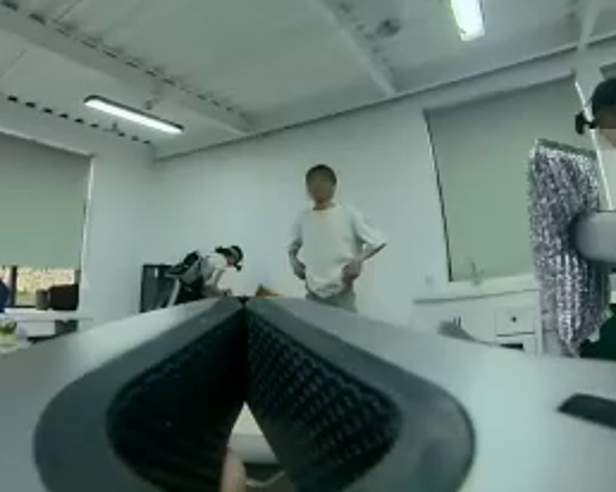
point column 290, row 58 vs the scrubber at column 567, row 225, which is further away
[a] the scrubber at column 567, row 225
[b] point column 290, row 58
b
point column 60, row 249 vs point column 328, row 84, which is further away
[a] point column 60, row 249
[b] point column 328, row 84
a
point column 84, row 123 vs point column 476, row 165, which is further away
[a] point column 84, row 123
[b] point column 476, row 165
a
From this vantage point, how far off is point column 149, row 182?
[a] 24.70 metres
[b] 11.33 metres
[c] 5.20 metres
c
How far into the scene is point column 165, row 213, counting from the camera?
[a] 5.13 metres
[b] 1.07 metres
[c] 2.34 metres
a
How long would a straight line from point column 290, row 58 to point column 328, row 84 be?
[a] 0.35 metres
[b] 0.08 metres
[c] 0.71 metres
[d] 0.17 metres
c
